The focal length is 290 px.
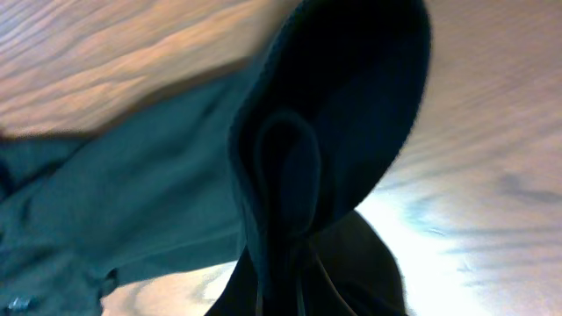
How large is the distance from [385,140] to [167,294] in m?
0.287

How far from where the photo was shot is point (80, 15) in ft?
0.784

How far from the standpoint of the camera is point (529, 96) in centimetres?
19.4

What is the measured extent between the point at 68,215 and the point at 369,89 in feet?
0.996

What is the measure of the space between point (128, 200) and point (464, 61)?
0.302 meters

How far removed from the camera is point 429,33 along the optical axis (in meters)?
0.195

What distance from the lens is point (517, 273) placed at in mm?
234

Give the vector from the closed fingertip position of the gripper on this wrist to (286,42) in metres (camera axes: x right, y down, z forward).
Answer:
(0.006, -0.118, 0.112)

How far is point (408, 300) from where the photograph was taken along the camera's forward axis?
26.3 cm

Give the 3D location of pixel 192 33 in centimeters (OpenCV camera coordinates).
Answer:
(-6.8, -9.8, 22.5)

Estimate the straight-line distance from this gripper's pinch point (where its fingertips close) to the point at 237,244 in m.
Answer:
0.190

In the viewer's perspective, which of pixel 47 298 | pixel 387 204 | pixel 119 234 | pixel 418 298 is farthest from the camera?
pixel 47 298

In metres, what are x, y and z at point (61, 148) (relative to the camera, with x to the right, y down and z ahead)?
(-0.216, -0.008, 0.280)

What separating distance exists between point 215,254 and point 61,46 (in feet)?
0.780

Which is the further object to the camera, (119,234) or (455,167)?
(119,234)

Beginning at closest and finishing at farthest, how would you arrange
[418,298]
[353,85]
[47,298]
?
1. [353,85]
2. [418,298]
3. [47,298]

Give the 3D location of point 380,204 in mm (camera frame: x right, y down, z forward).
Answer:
(86, 40, 239)

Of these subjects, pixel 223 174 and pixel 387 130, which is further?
pixel 223 174

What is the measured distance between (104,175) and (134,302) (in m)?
0.170

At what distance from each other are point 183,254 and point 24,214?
163mm

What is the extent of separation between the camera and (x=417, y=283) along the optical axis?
25.5 cm

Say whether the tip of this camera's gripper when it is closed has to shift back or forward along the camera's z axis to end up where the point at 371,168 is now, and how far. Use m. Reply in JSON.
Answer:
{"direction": "forward", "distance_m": 0.135}

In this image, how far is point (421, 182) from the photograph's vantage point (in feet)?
0.744

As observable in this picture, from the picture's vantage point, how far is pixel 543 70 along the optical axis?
18.8 cm

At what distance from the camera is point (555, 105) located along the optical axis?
0.193 metres

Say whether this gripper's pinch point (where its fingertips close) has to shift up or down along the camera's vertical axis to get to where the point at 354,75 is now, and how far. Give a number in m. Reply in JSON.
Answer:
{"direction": "up", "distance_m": 0.095}

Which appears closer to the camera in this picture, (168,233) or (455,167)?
(455,167)
